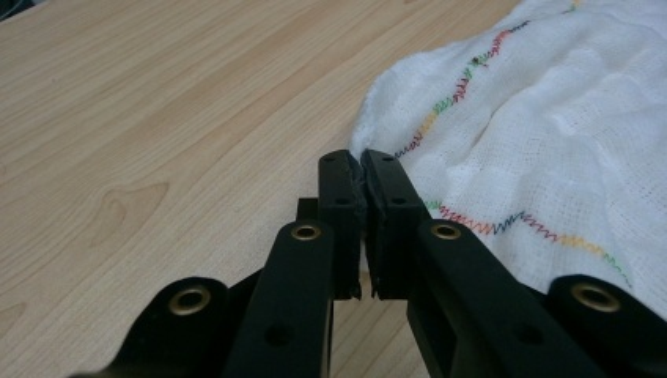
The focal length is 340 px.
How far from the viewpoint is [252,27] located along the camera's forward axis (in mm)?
202

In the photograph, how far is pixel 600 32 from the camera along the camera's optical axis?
165 mm

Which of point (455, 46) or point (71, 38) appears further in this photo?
point (71, 38)

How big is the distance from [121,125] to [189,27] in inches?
3.04

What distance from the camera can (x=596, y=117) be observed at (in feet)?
0.470

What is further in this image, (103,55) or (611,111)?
(103,55)

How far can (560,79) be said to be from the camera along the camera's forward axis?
0.153 metres

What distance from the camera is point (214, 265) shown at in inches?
5.16

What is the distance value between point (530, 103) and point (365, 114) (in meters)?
0.072

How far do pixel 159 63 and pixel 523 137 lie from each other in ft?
0.613

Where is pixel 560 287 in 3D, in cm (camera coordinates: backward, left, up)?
(-6.2, -4.1, -1.8)

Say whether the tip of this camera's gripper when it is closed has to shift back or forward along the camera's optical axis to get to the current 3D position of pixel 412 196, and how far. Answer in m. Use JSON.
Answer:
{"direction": "back", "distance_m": 0.025}

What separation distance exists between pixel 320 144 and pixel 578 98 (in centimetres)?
11.7

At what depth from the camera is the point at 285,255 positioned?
69mm

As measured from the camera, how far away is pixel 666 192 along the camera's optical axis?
0.120 metres

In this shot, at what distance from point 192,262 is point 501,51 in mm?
157

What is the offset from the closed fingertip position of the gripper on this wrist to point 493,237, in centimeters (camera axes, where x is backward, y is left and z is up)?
(-0.3, -4.4, -1.4)

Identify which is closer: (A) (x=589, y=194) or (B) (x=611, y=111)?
(A) (x=589, y=194)

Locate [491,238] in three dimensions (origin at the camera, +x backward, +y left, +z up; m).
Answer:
(-0.114, -0.053, -0.016)

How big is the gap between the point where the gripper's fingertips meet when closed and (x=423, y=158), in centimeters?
3.7

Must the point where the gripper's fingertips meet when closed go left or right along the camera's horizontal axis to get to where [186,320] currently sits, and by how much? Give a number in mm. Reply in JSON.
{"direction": "left", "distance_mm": 35}

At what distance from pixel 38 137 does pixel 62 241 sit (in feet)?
0.209

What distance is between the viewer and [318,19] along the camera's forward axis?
0.204 m

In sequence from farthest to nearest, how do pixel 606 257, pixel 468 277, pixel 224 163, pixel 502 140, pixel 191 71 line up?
pixel 191 71 > pixel 224 163 > pixel 502 140 > pixel 606 257 > pixel 468 277

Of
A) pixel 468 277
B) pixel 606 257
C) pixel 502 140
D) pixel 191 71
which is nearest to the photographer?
pixel 468 277

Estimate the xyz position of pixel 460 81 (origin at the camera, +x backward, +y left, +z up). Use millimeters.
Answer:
(-144, -54, 46)

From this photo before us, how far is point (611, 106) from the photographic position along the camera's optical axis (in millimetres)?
147
